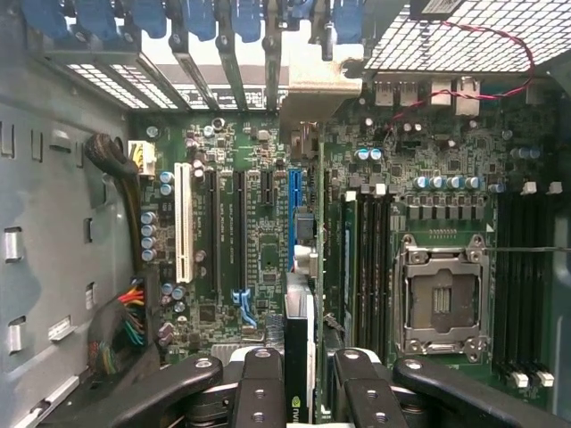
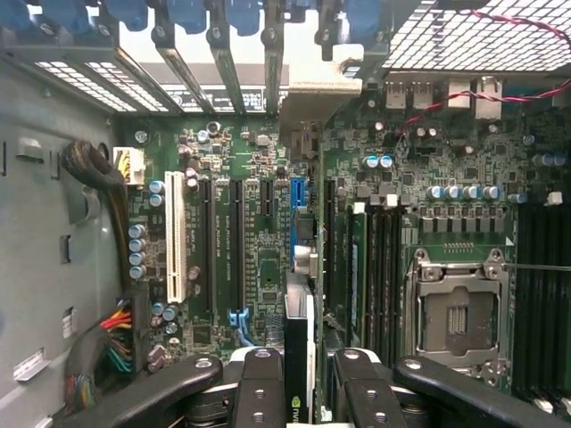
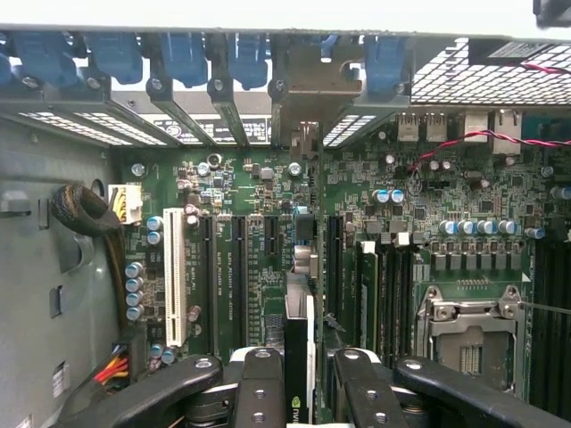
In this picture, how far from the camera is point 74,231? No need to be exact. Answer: About 17 centimeters.
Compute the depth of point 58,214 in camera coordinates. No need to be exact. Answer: Around 16 centimeters.
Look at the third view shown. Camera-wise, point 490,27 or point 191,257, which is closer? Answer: It looks like point 490,27 is nearer.
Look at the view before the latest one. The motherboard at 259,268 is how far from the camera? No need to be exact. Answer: The depth is 24 centimeters.
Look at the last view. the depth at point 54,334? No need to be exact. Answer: Maybe 17 centimeters.
